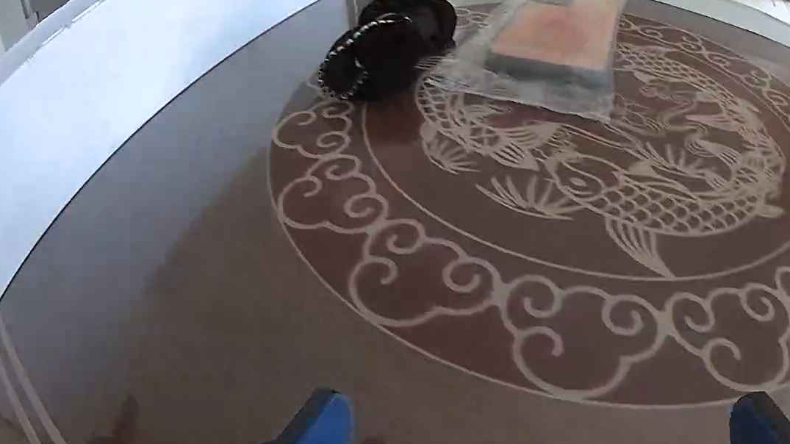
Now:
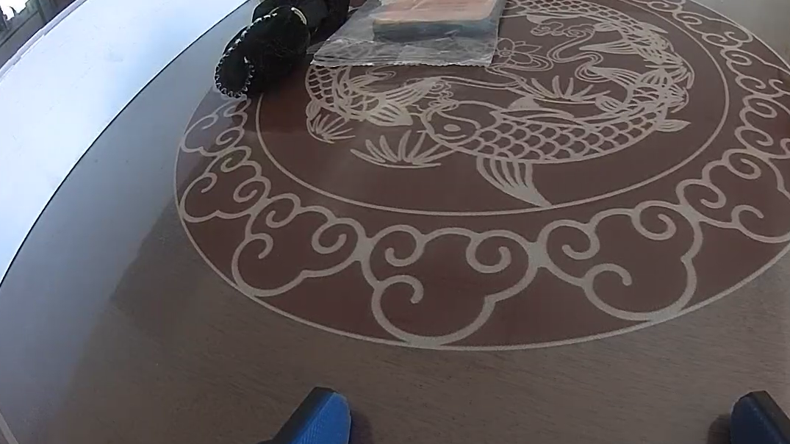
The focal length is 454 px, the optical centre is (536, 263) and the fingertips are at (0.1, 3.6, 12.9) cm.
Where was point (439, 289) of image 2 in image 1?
[578, 345]
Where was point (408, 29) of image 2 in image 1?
[525, 66]
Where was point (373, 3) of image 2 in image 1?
[484, 28]
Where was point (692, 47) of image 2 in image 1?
[782, 130]
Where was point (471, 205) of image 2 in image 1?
[603, 266]
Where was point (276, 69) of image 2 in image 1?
[384, 78]
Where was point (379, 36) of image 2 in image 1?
[494, 67]
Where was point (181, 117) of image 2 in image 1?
[268, 107]
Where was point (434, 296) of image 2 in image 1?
[574, 351]
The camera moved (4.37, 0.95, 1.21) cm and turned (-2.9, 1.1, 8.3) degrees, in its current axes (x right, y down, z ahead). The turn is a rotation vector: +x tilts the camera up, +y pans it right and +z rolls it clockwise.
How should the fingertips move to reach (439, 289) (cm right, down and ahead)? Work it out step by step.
Same point in image 1: (578, 345)
Lens distortion: small
Without the rotation = (578, 345) rotated by (2.9, -1.1, -8.3) degrees = (579, 315)
Parallax in x = 579 - 439 = 140 px
Pixels from centre = 579 - 536 = 43 px
Depth = (focal length * move right - pixels from centre * move ahead) / parallax = (454 * 4.37 - 43 * 1.21) / 140 = (1983.98 - 52.03) / 140 = 1931.95 / 140 = 13.8 cm
Right of the camera = (x - centre x) * depth / focal length = (439 - 536) * 13.8 / 454 = -2.9 cm
Down from the camera = (y - centre y) * depth / focal length = (289 - 263) * 13.8 / 454 = 0.8 cm
Offset = (right, down, depth) - fingertips = (-2.9, 0.8, 13.8) - (0.1, 3.6, 12.9) = (-3.0, -2.8, 0.9) cm
Between the fingers? no
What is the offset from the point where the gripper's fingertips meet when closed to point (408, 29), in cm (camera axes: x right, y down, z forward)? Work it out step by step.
Same point in image 1: (525, 66)
Lens distortion: too large to triangulate
Depth by eye ≈ 22.1 cm
Right of the camera ≈ -7.2 cm
Down from the camera ≈ -13.0 cm
Offset = (right, down, depth) - fingertips = (-7.2, -13.0, 22.1) - (0.1, 3.6, 12.9) = (-7.3, -16.6, 9.2) cm
Between the fingers? no
